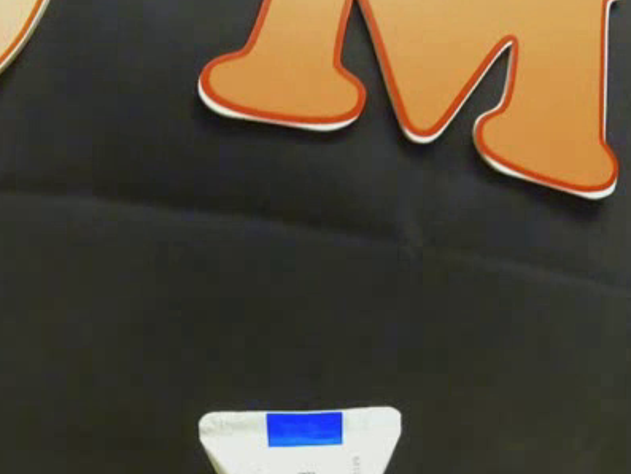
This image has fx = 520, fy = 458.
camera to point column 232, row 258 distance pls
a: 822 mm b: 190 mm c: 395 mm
c
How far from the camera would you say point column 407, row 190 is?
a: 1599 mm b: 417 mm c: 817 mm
b
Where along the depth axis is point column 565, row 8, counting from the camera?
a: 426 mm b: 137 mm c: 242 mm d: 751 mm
a
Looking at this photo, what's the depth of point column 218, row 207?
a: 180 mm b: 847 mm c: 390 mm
c
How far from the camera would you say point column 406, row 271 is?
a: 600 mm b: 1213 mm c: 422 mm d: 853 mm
c
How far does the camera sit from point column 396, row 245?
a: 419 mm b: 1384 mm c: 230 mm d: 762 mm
a
